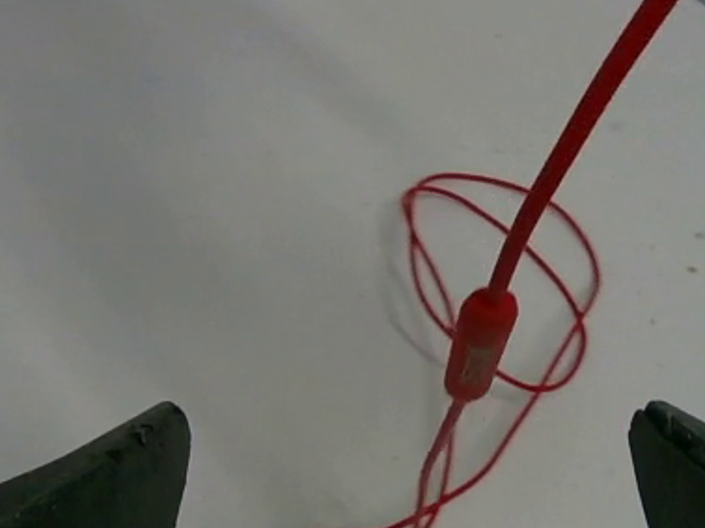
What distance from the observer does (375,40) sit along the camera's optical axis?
0.473m

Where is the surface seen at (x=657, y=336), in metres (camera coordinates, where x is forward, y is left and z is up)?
(0.369, -0.159, -0.038)

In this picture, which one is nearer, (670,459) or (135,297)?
(670,459)

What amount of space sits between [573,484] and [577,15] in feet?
1.106

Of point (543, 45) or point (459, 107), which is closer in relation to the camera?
point (459, 107)

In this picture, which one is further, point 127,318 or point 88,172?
point 88,172

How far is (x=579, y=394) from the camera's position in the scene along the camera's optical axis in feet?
1.137

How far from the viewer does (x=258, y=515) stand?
0.303m

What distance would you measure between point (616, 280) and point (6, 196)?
31.7 centimetres

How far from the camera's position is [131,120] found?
416mm

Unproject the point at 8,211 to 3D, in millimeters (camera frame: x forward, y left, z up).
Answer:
(377, 168, 25)

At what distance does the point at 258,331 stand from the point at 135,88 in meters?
0.171

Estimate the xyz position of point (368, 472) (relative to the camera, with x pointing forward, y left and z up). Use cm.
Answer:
(31.7, -0.7, -9.1)

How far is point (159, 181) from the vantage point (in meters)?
0.395

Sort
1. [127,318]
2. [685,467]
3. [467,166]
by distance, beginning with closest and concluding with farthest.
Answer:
[685,467], [127,318], [467,166]

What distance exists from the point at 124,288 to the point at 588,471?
234 millimetres

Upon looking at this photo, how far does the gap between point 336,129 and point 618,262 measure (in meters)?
0.175

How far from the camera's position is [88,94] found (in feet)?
1.393

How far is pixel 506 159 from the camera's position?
1.402 feet

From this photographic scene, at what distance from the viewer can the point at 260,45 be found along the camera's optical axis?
46.0cm

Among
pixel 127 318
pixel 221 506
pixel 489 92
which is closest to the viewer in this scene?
pixel 221 506

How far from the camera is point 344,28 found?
18.73 inches

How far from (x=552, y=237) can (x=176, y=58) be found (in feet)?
0.795
